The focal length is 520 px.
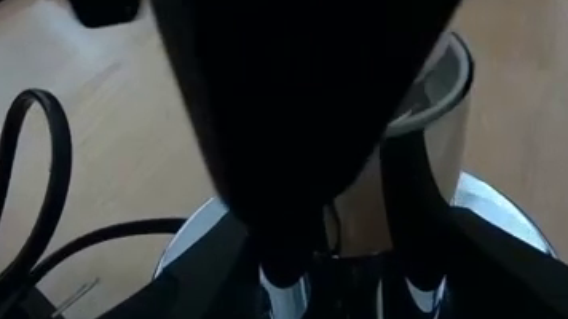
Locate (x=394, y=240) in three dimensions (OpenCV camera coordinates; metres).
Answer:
(0.018, 0.013, 0.085)

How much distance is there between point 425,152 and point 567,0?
201mm

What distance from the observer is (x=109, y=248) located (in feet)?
0.617

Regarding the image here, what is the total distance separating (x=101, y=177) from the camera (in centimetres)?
22.1

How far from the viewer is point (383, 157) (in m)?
0.074

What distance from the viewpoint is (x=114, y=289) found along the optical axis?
0.569 feet

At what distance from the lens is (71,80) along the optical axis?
300 millimetres

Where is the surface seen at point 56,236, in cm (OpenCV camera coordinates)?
(-8.6, 2.9, 20.1)

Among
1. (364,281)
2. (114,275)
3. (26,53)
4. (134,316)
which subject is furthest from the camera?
(26,53)

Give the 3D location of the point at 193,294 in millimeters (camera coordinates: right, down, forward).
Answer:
(-12, 18, 70)

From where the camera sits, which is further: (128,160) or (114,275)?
(128,160)

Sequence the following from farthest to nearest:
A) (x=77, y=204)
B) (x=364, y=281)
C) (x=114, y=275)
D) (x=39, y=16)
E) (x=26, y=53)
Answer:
(x=39, y=16) → (x=26, y=53) → (x=77, y=204) → (x=114, y=275) → (x=364, y=281)

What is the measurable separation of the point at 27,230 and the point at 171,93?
9.0 cm

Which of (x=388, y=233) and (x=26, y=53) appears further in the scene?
(x=26, y=53)

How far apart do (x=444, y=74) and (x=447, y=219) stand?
0.091 ft

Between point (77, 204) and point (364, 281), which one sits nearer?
point (364, 281)

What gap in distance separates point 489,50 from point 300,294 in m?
0.167

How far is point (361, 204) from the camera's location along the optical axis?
0.264 ft

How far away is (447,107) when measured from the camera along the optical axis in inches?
2.85

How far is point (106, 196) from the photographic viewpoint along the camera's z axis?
0.210 meters

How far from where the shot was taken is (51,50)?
0.341 m

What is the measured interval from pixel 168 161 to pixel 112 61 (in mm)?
118

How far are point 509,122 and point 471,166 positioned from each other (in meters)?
0.026
